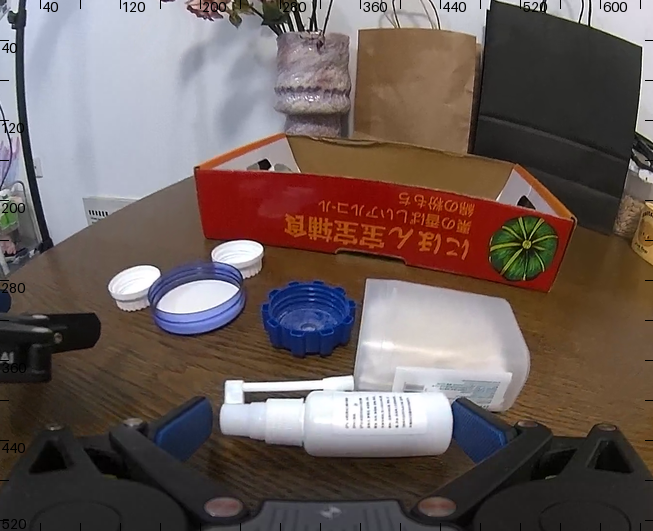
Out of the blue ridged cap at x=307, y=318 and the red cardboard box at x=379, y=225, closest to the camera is the blue ridged cap.
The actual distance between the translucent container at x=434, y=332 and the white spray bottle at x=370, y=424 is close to 5.9 centimeters.
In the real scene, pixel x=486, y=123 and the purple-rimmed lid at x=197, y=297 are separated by 46.8 centimeters, point to point.
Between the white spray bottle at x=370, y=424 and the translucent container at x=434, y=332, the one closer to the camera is the white spray bottle.
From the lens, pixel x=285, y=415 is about 11.8 centimeters away.
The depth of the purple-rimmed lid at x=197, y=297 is 24.6 centimeters.
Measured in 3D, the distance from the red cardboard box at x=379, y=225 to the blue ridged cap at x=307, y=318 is 10.9 centimeters.
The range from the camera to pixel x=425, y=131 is 55.5 centimeters.
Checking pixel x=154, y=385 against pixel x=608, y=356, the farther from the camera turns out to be pixel x=608, y=356.
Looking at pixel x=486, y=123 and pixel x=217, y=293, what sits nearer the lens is pixel x=217, y=293.
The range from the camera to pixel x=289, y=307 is 22.3 centimeters.
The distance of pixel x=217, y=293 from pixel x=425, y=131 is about 45.6 centimeters.
